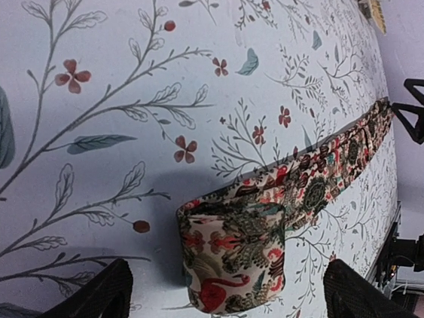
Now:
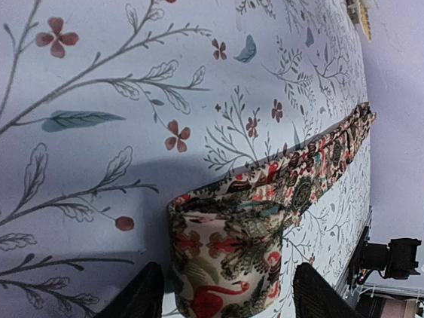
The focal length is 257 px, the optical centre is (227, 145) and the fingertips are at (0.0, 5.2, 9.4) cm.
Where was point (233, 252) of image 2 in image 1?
[232, 248]
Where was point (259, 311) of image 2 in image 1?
[261, 303]
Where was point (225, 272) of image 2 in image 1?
[226, 266]
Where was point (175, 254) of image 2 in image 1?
[184, 251]
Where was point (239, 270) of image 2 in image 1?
[238, 264]
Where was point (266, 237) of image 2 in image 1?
[263, 235]
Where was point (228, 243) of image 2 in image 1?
[227, 241]
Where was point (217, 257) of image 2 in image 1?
[218, 253]
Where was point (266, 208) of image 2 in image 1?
[266, 209]
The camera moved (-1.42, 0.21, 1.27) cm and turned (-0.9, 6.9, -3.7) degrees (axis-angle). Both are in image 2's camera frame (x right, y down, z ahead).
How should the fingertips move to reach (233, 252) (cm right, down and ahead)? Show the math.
In image 1: (232, 248)
Lens distortion: small
Corrected for the turn = (232, 248) rotated by (0.9, -6.9, 3.7) degrees = (194, 243)
Shift in x = 194 − 233 = -39 px
Pixels from centre = 194 − 227 = -33 px
Depth = (focal length × move right − pixels from centre × move ahead) ÷ shift = (257 × (-1.42) − (-33) × 1.27) ÷ (-39) = (-364.94 − (-41.91)) ÷ (-39) = -323.03 ÷ (-39) = 8.3 cm
Right of the camera ≈ 0.2 cm
Down from the camera ≈ 3.6 cm
Offset = (right, down, depth) − fingertips = (0.2, 3.6, 8.3) − (0.0, 5.2, 9.4) = (0.2, -1.6, -1.1) cm
If I closed now, would that point be between the fingertips? no
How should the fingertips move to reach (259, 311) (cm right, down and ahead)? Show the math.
In image 1: (261, 303)
Lens distortion: significant, but it mostly cancels in the depth
Corrected for the turn = (261, 303) rotated by (0.9, -6.9, 3.7) degrees = (220, 297)
Shift in x = 220 − 259 = -39 px
Pixels from centre = 220 − 227 = -7 px
Depth = (focal length × move right − pixels from centre × move ahead) ÷ shift = (257 × (-1.42) − (-7) × 1.27) ÷ (-39) = (-364.94 − (-8.89)) ÷ (-39) = -356.05 ÷ (-39) = 9.1 cm
Right of the camera ≈ 1.3 cm
Down from the camera ≈ 6.9 cm
Offset = (right, down, depth) − fingertips = (1.3, 6.9, 9.1) − (0.0, 5.2, 9.4) = (1.3, 1.7, -0.3) cm
If I closed now, would that point be between the fingertips? maybe
